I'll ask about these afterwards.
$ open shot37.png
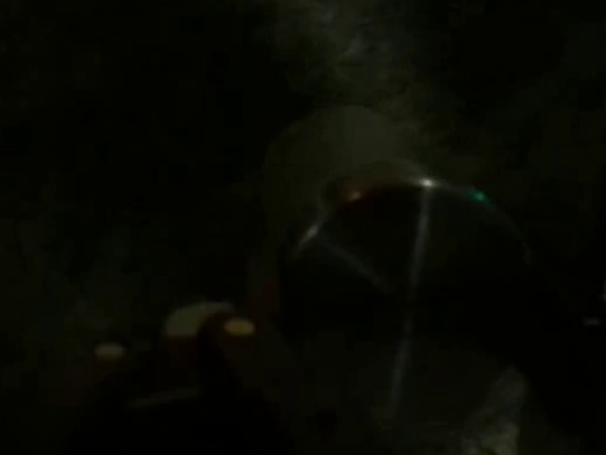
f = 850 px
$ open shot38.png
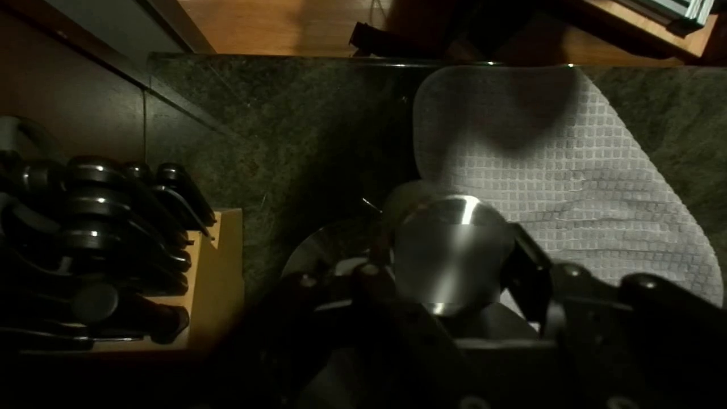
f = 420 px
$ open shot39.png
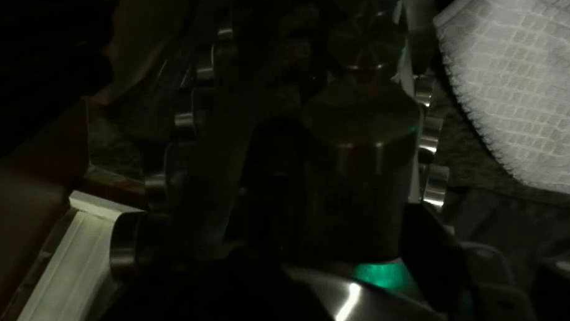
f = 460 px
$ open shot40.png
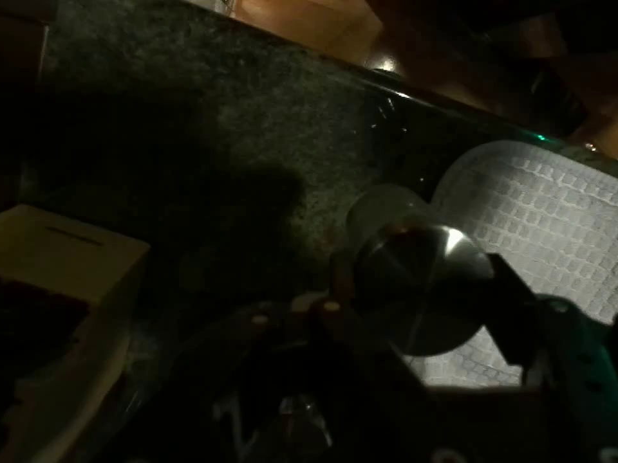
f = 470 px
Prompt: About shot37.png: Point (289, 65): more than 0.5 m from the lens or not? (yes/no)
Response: No

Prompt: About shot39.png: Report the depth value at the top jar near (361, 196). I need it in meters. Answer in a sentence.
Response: I'd say 0.146 m.

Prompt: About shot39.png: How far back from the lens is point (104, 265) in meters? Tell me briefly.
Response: Looks like 0.572 m.

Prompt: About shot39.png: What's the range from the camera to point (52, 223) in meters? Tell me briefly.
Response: Depth: 0.571 m.

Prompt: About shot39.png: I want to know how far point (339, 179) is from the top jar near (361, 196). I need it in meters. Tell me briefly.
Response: Just about 0.009 m.

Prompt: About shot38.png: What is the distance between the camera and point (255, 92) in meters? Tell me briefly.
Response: Around 0.512 m.

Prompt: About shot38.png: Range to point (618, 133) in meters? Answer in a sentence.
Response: The depth is 0.532 m.

